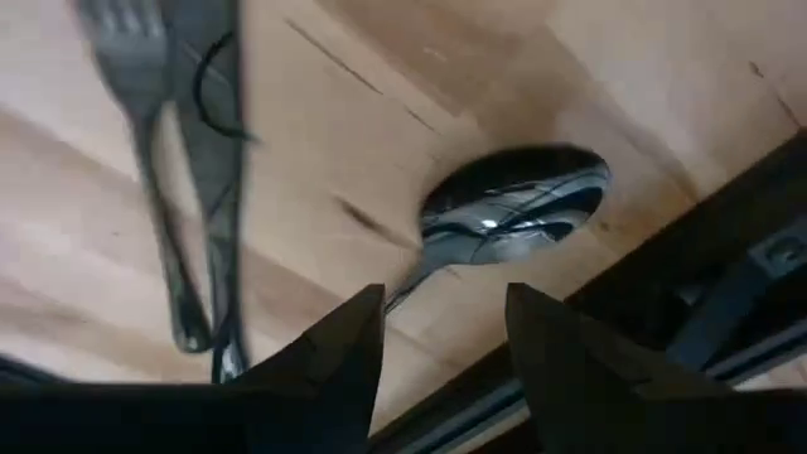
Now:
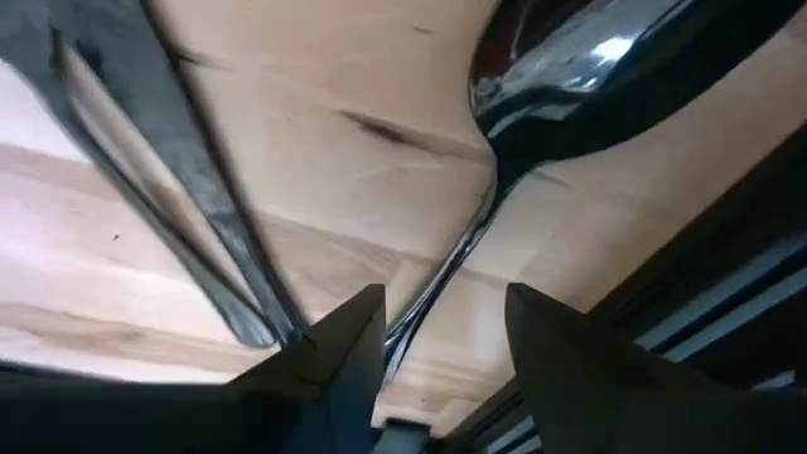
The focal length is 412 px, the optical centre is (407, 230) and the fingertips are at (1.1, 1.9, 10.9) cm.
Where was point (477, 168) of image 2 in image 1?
[412, 257]
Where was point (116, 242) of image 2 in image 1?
[114, 238]
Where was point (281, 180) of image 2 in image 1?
[275, 227]
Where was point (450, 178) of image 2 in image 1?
[393, 258]
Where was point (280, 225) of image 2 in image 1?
[257, 258]
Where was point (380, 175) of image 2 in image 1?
[347, 242]
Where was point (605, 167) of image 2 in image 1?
[486, 275]
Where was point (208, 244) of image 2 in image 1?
[194, 258]
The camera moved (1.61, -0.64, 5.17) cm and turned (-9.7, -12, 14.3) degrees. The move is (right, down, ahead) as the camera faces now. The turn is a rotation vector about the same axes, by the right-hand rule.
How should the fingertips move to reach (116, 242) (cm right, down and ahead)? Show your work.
In image 1: (114, 238)
Lens distortion: small
With the camera's turn undone = (114, 238) rotated by (9.7, 12, -14.3) degrees = (230, 226)
Parallax in x = 230 - 116 = 114 px
Pixels from centre = 230 - 407 = -177 px
Depth = (focal length * move right - pixels from centre * move ahead) / parallax = (412 * 1.61 - (-177) * 5.17) / 114 = (663.32 - (-915.09)) / 114 = 1578.41 / 114 = 13.8 cm
Right of the camera = (x - centre x) * depth / focal length = (116 - 407) * 13.8 / 412 = -9.7 cm
Down from the camera = (y - centre y) * depth / focal length = (242 - 230) * 13.8 / 412 = 0.4 cm
From the fingertips = (right, down, depth) - fingertips = (-9.7, 0.4, 13.8) - (1.1, 1.9, 10.9) = (-10.8, -1.5, 2.9) cm
If I closed now, would that point be between the fingertips? no
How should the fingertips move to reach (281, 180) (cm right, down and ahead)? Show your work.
In image 1: (275, 227)
Lens distortion: small
With the camera's turn undone = (275, 227) rotated by (9.7, 12, -14.3) degrees = (359, 180)
Parallax in x = 359 - 281 = 78 px
Pixels from centre = 359 - 407 = -48 px
Depth = (focal length * move right - pixels from centre * move ahead) / parallax = (412 * 1.61 - (-48) * 5.17) / 78 = (663.32 - (-248.16)) / 78 = 911.48 / 78 = 11.7 cm
Right of the camera = (x - centre x) * depth / focal length = (281 - 407) * 11.7 / 412 = -3.6 cm
Down from the camera = (y - centre y) * depth / focal length = (180 - 230) * 11.7 / 412 = -1.4 cm
From the fingertips = (right, down, depth) - fingertips = (-3.6, -1.4, 11.7) - (1.1, 1.9, 10.9) = (-4.7, -3.3, 0.8) cm
If I closed now, would that point be between the fingertips? no
